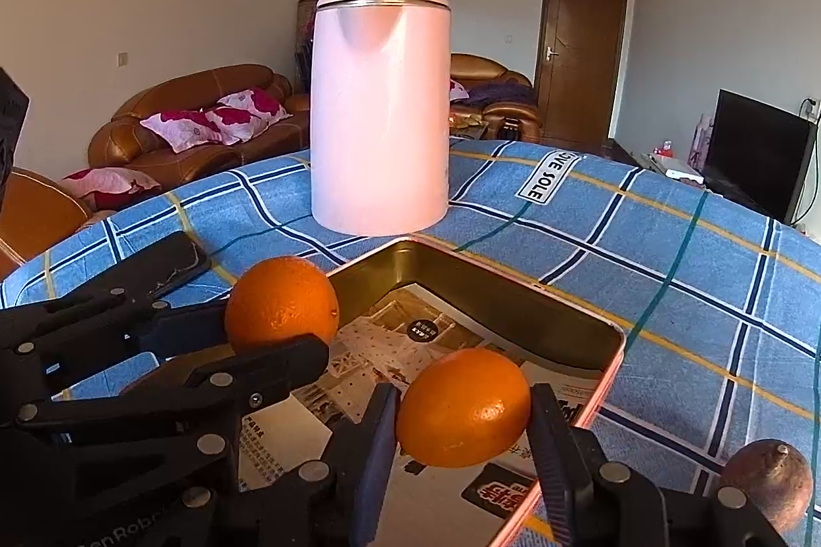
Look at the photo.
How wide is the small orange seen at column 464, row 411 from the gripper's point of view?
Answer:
1.5 inches
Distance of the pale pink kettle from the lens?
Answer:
10.4 inches
